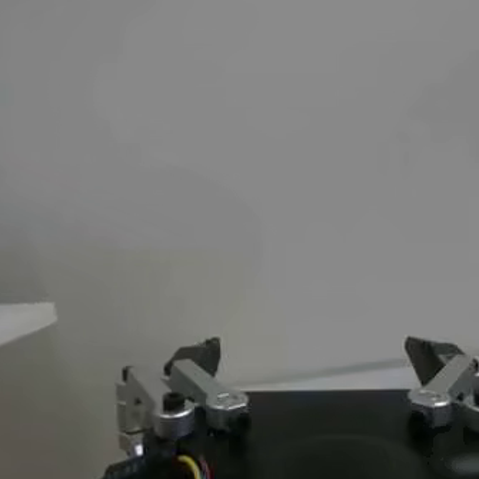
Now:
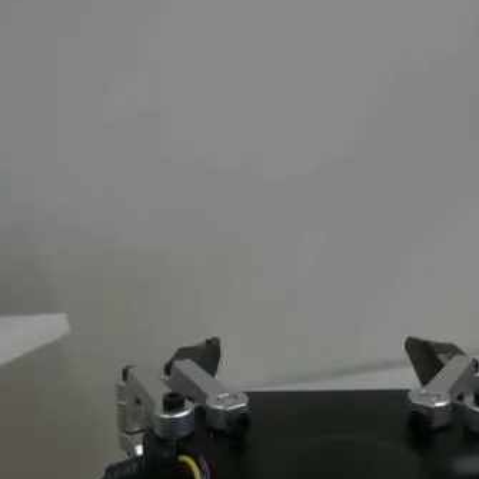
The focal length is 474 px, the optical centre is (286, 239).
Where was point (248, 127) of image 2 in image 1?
[245, 119]
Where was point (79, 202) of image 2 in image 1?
[72, 191]
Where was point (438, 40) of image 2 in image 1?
[440, 35]
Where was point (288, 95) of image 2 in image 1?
[287, 87]
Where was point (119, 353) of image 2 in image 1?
[109, 347]
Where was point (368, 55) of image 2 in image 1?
[369, 48]
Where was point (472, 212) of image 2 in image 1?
[471, 210]
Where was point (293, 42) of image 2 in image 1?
[294, 33]
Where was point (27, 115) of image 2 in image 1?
[21, 101]
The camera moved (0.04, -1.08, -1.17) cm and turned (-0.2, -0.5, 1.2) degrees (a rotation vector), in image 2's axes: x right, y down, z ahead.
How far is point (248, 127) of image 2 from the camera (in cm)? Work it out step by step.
In image 1: (245, 119)
Lens distortion: small
Without the rotation = (245, 119) rotated by (0.2, 0.5, -1.2) degrees = (247, 118)
Disparity in y = 118 - 127 = -9 px, too small to triangulate
Depth by eye ~ 68.3 cm
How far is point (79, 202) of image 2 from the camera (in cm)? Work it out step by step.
In image 1: (72, 191)
Lens distortion: small
Without the rotation = (72, 191) rotated by (0.2, 0.5, -1.2) degrees = (76, 194)
Disparity in y = 194 - 202 = -8 px, too small to triangulate
Depth by eye ~ 73.1 cm
